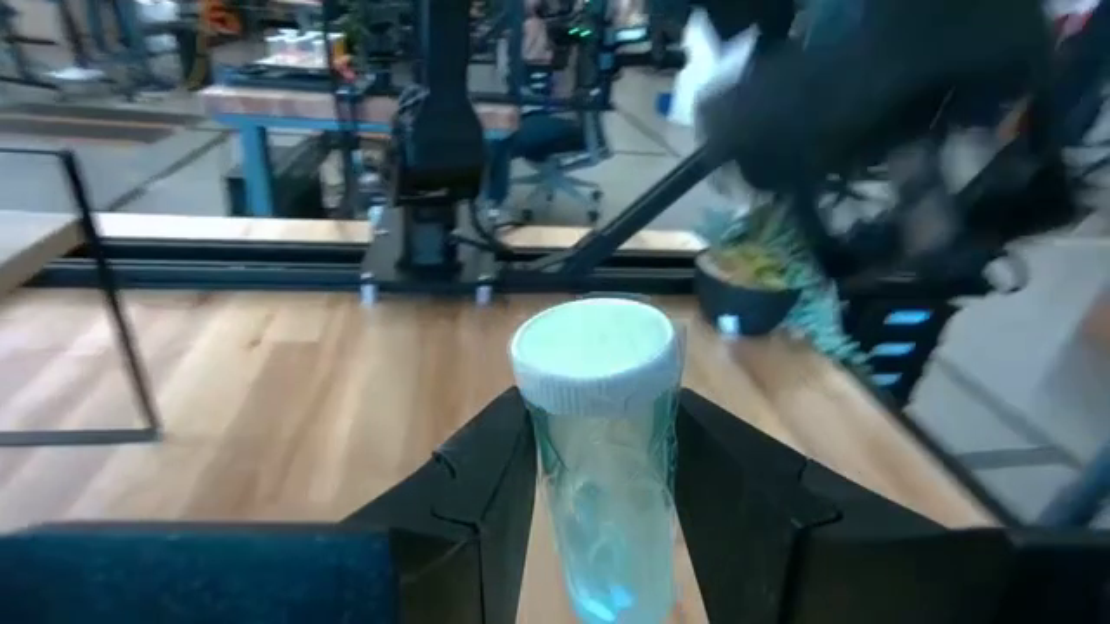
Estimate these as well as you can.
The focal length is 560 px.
1. Estimate depth: the white cap.
(A) 9.3 cm
(B) 4.9 cm
(C) 1.4 cm
(D) 2.6 cm
(A) 9.3 cm
2. Estimate the white cap's real width, not how big it looks in the image.
(A) 1.8 cm
(B) 2.9 cm
(B) 2.9 cm
